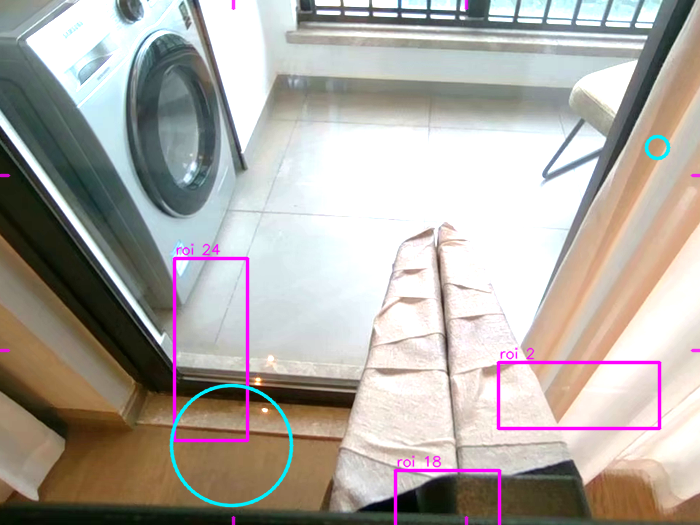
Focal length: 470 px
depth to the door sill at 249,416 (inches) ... 46.3
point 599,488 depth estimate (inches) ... 39.8
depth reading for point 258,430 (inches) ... 45.4
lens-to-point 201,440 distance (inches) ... 45.4
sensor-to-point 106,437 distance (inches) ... 46.3
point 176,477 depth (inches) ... 43.6
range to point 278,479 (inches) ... 42.7
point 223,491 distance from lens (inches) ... 42.5
